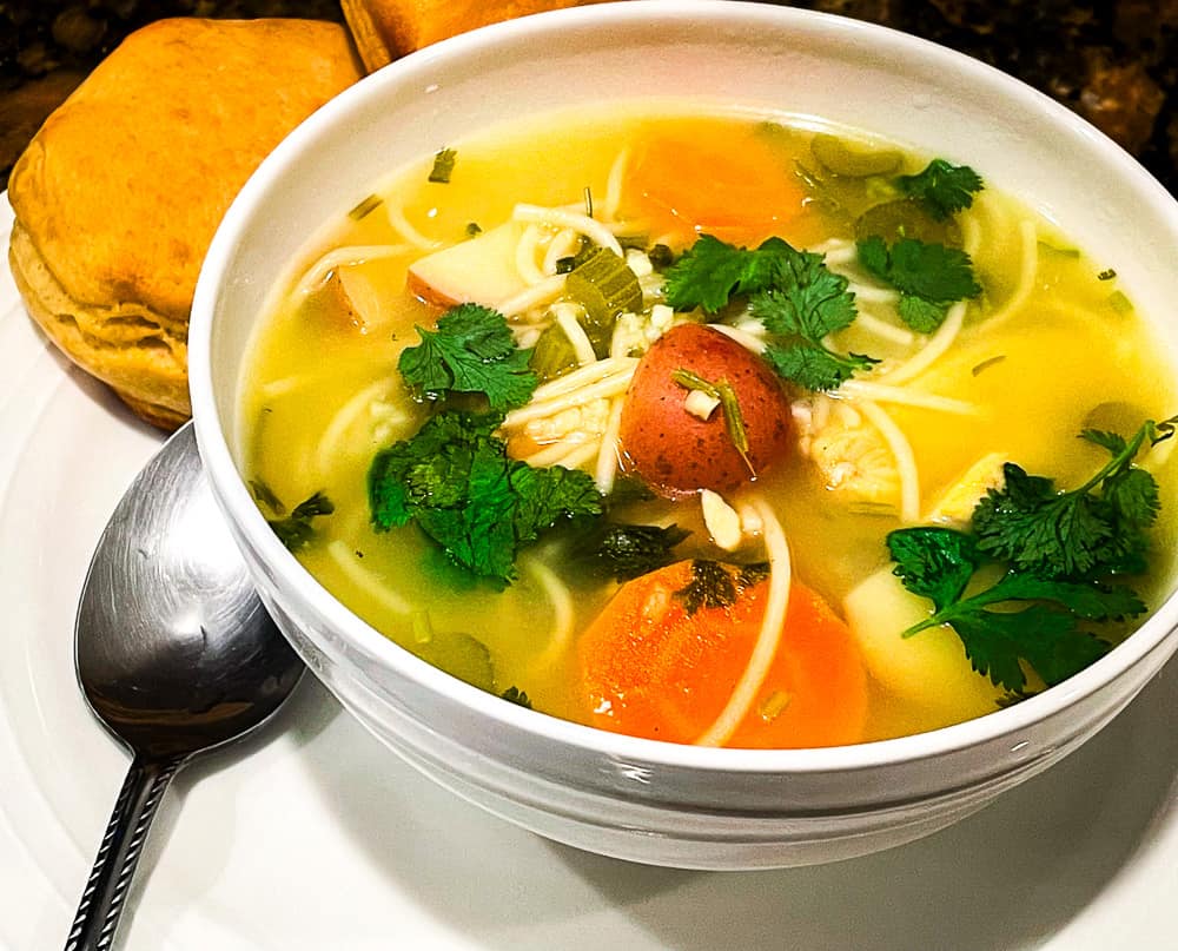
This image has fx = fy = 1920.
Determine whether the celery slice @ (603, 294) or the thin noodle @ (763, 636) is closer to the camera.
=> The thin noodle
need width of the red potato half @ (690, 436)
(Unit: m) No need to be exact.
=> About 0.03 m
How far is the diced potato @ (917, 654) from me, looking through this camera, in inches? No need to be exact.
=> About 11 in
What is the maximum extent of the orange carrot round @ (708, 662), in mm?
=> About 42 mm
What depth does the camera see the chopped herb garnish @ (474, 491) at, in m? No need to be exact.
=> About 0.29 m
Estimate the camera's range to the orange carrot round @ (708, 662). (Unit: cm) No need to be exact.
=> About 28 cm
